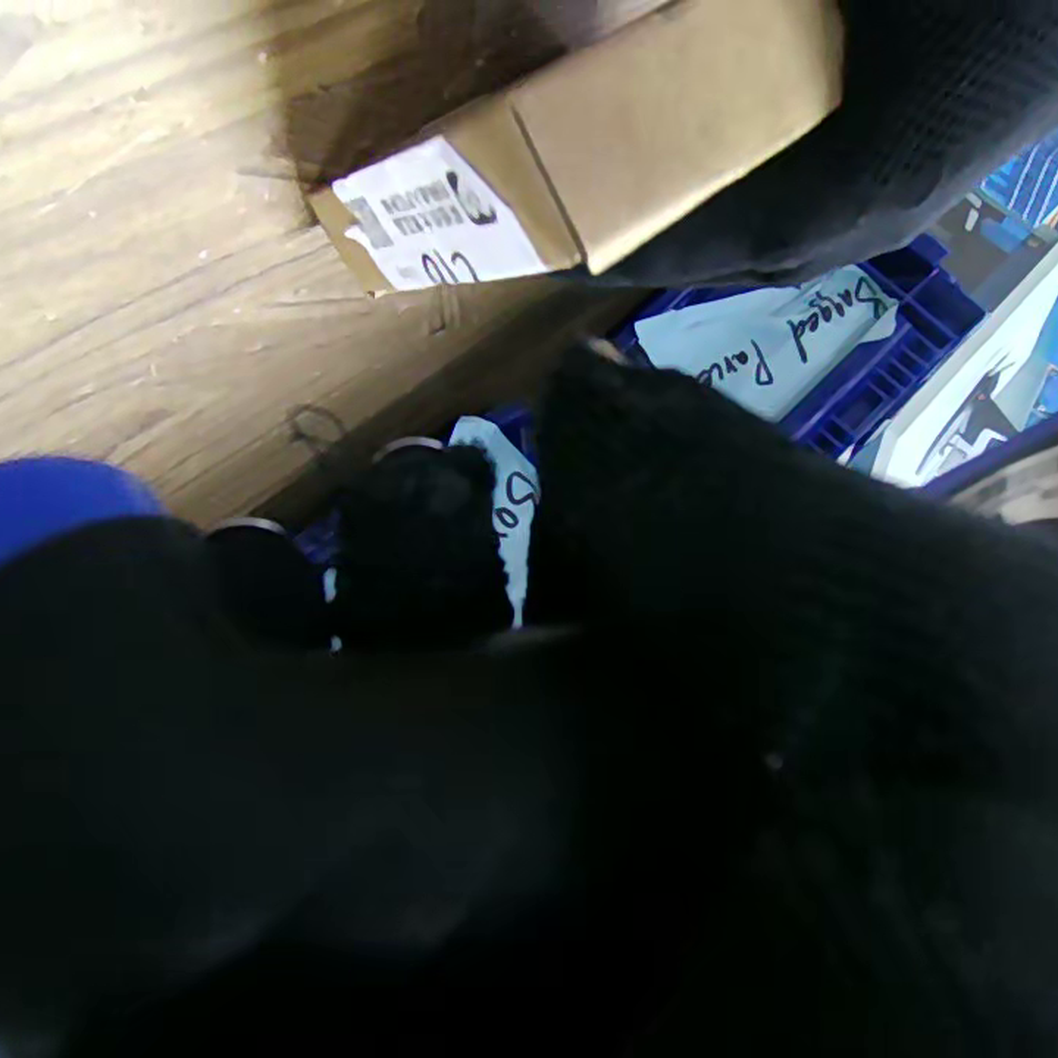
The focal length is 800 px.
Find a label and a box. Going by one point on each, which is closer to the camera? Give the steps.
Label: at (418, 196), depth ~ 18.2 cm
Box: at (542, 181), depth ~ 14.9 cm
Compare the depths: 14.9 < 18.2
Closer: box
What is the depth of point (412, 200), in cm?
18.5
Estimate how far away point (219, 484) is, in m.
0.285
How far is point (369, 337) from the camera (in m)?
0.285
